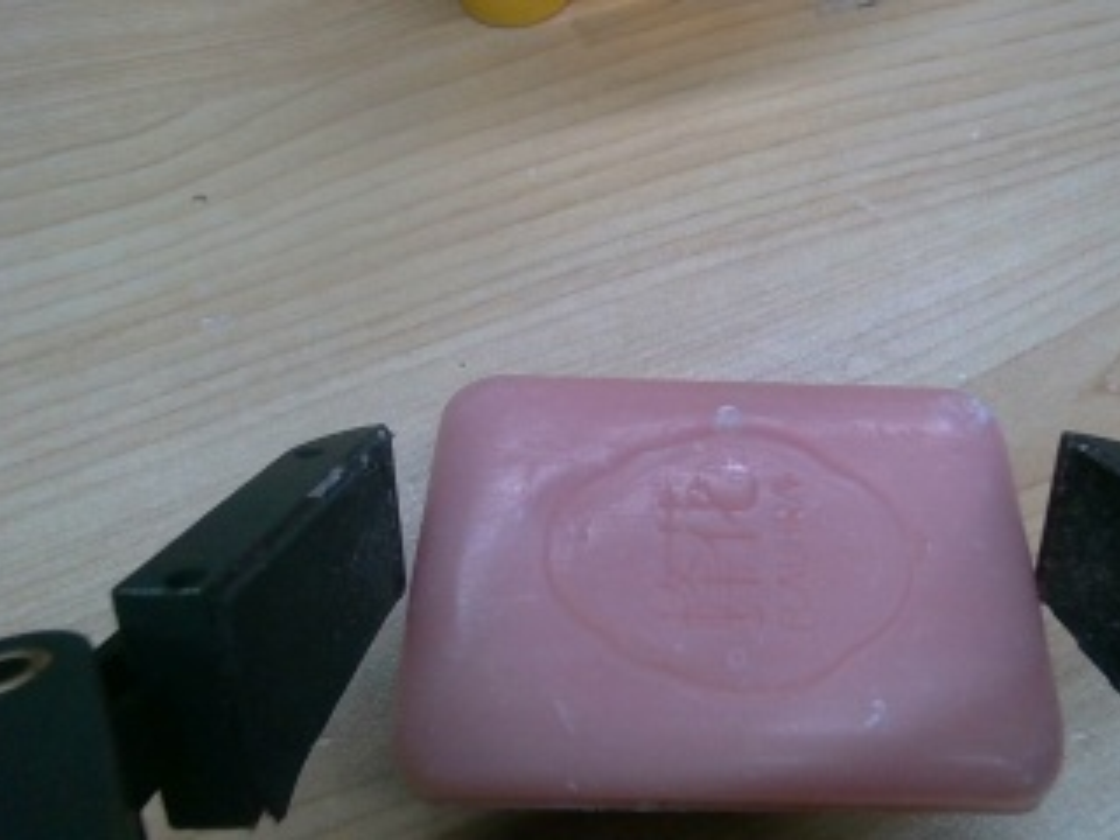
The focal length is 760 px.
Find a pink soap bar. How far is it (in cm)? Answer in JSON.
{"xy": [722, 610], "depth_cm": 7.4}
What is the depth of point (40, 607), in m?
0.113
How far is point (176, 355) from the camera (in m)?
0.132
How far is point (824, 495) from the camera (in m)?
0.079
